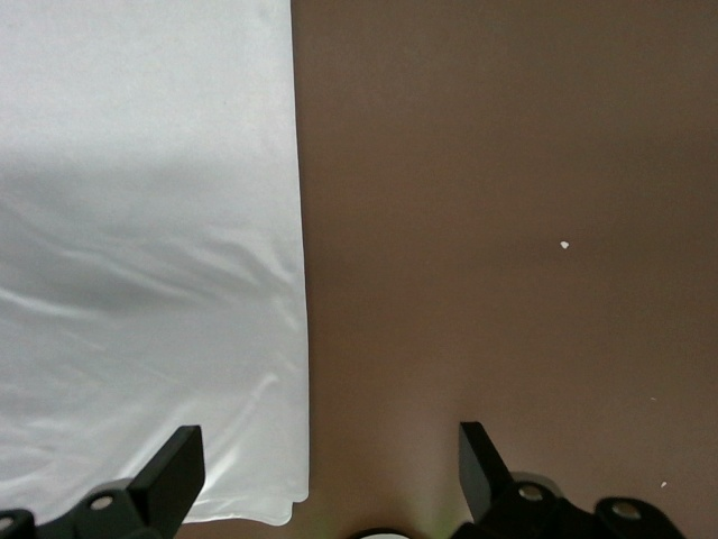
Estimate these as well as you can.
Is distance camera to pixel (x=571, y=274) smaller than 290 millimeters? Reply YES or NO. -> NO.
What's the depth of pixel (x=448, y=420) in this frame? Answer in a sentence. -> The distance from the camera to pixel (x=448, y=420) comes out to 563 millimeters.
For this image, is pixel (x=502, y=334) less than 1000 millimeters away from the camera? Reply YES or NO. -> YES.
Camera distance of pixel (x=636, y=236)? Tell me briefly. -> Along the camera's viewing axis, pixel (x=636, y=236) is 511 millimeters out.
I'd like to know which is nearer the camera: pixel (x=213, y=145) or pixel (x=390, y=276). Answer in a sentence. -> Pixel (x=213, y=145) and pixel (x=390, y=276) differ in depth, and the closer of them is pixel (x=213, y=145).
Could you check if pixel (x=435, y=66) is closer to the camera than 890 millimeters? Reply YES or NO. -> YES.
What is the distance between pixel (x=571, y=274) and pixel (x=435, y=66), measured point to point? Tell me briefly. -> Pixel (x=571, y=274) and pixel (x=435, y=66) are 287 millimeters apart.
